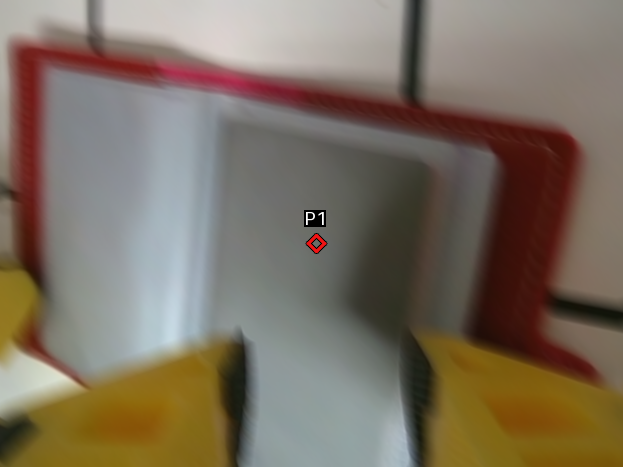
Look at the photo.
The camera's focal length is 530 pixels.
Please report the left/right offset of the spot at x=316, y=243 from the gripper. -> 0.2 centimeters left.
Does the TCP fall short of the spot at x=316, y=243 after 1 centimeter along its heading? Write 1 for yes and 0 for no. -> 1
